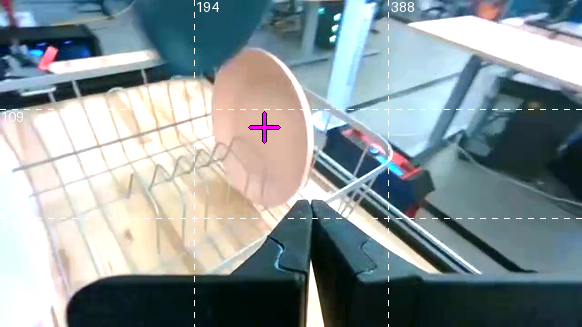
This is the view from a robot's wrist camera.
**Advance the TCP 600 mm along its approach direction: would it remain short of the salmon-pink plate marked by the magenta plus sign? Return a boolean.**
False

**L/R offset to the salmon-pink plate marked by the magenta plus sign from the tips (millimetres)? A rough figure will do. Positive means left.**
42

